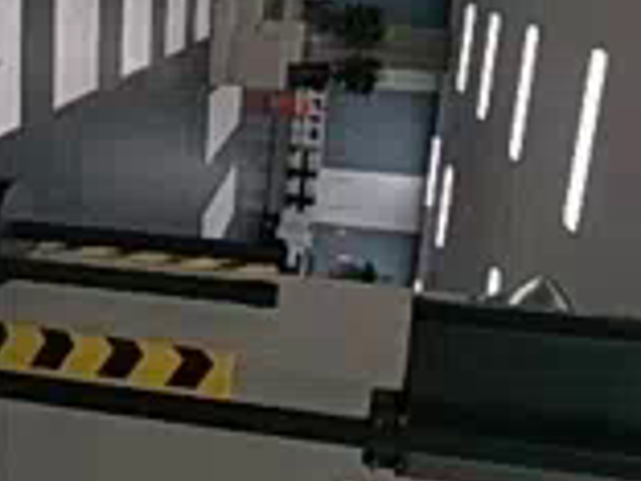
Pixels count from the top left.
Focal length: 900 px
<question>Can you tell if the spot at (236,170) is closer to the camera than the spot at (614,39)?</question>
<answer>no</answer>
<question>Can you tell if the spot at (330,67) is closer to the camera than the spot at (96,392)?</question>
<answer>no</answer>
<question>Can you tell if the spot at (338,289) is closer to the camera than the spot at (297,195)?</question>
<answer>yes</answer>
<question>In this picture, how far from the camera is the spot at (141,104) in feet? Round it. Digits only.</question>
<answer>15</answer>
